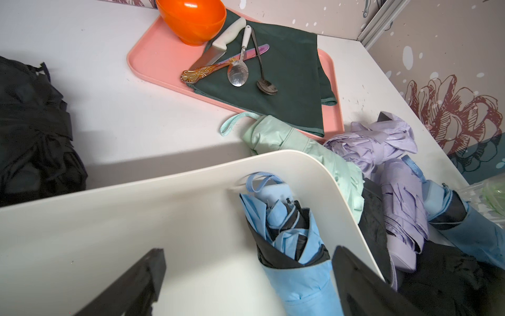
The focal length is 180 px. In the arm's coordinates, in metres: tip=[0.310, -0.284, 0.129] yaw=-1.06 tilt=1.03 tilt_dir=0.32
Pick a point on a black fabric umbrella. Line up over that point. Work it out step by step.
Black fabric umbrella: at (43, 170)
Going straight down, the gripper lands at: (216, 260)
Offset right in the image ≈ -0.148 m
Offset up in the image ≈ 0.054 m
Image right, in the arm's axes = (cos(yaw), sin(yaw)) = (cos(-1.06), sin(-1.06)) = (0.489, -0.872)
Image up, in the arm's axes = (-sin(yaw), cos(yaw)) = (0.872, 0.489)
Move = offset right × image right + offset up × image up = -0.148 × (0.489, -0.872) + 0.054 × (0.872, 0.489) = (-0.025, 0.155) m
Goal = tip + move = (0.310, -0.284) + (-0.025, 0.155) = (0.285, -0.129) m
Length of the move = √((-0.025)² + 0.155²) = 0.157 m
Lined up already (within 0.02 m)? 0.157 ≥ 0.02, so no
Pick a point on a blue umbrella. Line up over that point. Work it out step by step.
Blue umbrella: at (293, 256)
Going straight down, the gripper lands at: (216, 260)
Offset right in the image ≈ 0.058 m
Offset up in the image ≈ 0.002 m
Image right, in the arm's axes = (cos(yaw), sin(yaw)) = (cos(-1.06), sin(-1.06)) = (0.489, -0.872)
Image up, in the arm's axes = (-sin(yaw), cos(yaw)) = (0.872, 0.489)
Move = offset right × image right + offset up × image up = 0.058 × (0.489, -0.872) + 0.002 × (0.872, 0.489) = (0.030, -0.050) m
Goal = tip + move = (0.310, -0.284) + (0.030, -0.050) = (0.340, -0.334) m
Length of the move = √(0.030² + (-0.050)²) = 0.058 m
Lined up already (within 0.02 m)? 0.058 ≥ 0.02, so no
